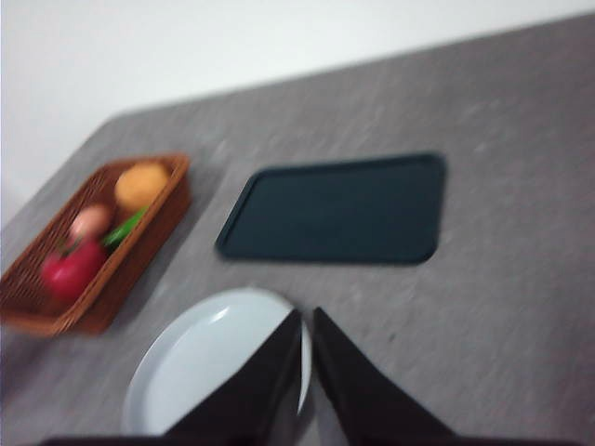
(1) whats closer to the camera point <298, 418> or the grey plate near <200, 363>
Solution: point <298, 418>
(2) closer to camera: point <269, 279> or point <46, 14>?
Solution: point <269, 279>
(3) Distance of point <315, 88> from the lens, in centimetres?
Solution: 71.7
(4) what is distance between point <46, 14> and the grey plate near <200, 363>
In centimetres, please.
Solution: 80.8
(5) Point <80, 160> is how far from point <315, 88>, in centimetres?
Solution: 53.3
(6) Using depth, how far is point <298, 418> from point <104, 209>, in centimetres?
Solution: 43.3
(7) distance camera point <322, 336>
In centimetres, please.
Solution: 10.2
